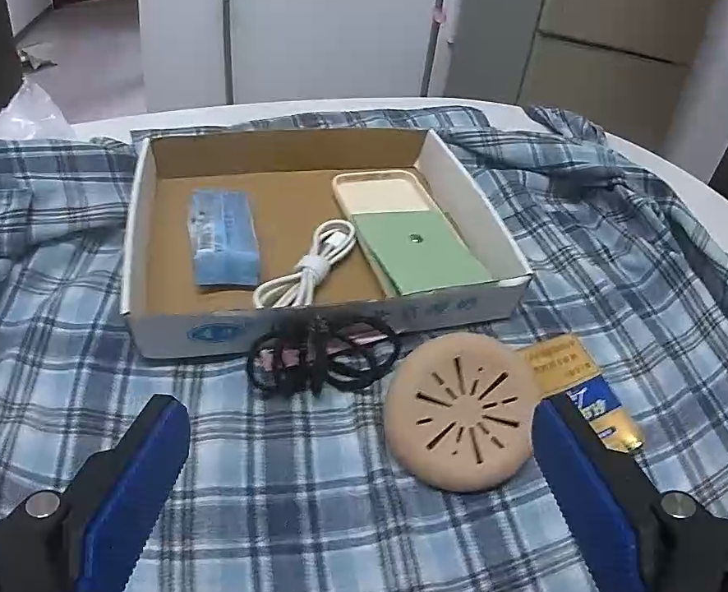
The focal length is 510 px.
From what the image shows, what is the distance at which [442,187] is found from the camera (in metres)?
0.40

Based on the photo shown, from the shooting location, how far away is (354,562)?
21.1 cm

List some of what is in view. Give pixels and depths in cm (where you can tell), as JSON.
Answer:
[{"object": "cardboard box", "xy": [167, 194], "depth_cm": 36.8}, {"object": "black cable", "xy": [319, 363]}, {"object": "coiled white cable", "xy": [311, 264]}, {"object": "round tan silicone disc", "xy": [463, 420], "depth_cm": 24.4}, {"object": "blue tissue pack", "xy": [222, 239], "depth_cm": 30.1}]

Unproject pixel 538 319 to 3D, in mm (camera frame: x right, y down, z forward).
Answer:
(120, 17, 333)

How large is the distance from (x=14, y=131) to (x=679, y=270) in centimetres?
55.8

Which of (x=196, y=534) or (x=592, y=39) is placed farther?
(x=592, y=39)

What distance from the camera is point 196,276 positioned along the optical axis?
0.979ft

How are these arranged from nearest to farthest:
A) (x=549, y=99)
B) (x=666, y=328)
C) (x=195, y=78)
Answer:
(x=666, y=328) → (x=549, y=99) → (x=195, y=78)

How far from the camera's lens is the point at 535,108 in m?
0.57

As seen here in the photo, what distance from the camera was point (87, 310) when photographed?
28.7 cm

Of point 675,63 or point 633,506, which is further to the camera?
point 675,63

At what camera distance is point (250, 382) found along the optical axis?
27.2 centimetres

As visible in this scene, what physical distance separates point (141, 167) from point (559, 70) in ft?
3.42

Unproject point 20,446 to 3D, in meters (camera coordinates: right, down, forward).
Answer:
(-0.181, 0.083, 0.214)

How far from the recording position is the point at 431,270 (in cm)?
31.9

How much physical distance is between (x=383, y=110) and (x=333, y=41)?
0.99 meters

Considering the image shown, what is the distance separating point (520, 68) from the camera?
107.8 cm

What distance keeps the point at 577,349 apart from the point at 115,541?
28.1 cm
